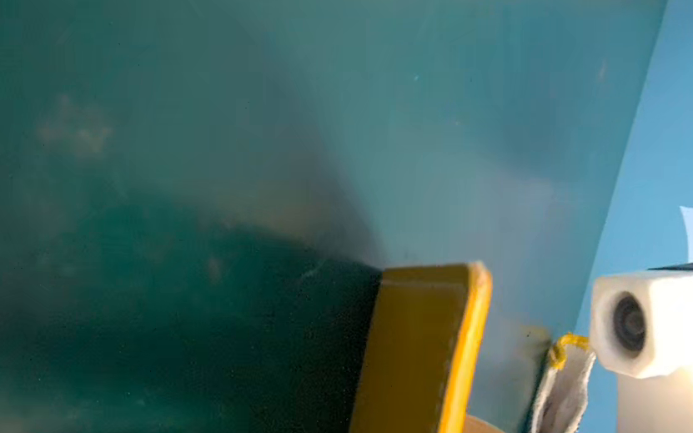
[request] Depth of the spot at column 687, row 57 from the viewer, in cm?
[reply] About 69.4 centimeters
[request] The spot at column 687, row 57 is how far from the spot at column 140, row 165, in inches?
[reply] About 30.2 inches
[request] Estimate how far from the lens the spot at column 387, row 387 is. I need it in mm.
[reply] About 118 millimeters
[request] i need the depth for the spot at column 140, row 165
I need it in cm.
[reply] About 7.9 centimeters
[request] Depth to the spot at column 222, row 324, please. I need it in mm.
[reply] About 95 millimeters
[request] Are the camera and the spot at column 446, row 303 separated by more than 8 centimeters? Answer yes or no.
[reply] Yes
